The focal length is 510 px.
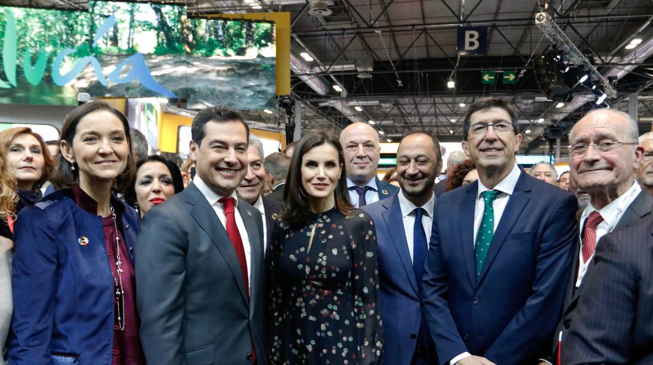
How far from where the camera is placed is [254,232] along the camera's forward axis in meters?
2.31

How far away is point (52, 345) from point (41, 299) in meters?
0.17

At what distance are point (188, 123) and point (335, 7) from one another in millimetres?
5163

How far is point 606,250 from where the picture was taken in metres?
1.56

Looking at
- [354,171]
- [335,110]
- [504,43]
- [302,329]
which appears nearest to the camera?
[302,329]

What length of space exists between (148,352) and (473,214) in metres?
1.55

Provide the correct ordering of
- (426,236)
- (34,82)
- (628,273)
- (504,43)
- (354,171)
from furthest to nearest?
(504,43) > (34,82) > (354,171) > (426,236) > (628,273)

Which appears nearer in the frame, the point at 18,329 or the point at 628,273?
the point at 628,273

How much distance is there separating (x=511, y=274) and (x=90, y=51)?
26.5 ft

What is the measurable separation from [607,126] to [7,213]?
2517 mm

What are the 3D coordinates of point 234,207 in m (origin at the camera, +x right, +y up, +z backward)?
(-0.41, -0.11, -2.26)

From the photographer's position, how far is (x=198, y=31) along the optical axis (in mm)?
8523

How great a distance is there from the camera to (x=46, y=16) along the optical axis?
26.7 feet

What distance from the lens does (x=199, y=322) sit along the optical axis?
199cm

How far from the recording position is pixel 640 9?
11953 mm

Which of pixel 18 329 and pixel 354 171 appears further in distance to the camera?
pixel 354 171

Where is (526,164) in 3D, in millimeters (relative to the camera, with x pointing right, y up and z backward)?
(7824, 687, -19984)

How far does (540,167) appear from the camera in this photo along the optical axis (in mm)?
6801

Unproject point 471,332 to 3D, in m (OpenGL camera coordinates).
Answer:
(0.66, -0.69, -2.33)

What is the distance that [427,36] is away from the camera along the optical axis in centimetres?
1421

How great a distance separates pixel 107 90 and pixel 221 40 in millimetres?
2024

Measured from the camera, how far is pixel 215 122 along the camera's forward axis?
2189mm

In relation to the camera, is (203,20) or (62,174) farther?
(203,20)
